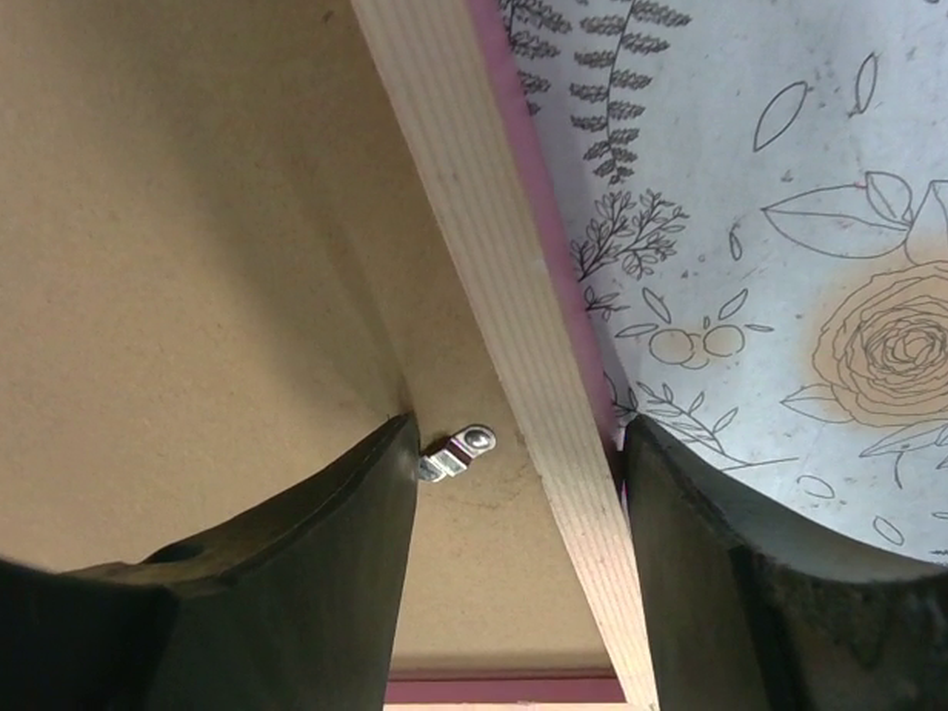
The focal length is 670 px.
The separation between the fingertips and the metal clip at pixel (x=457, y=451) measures 2 centimetres.
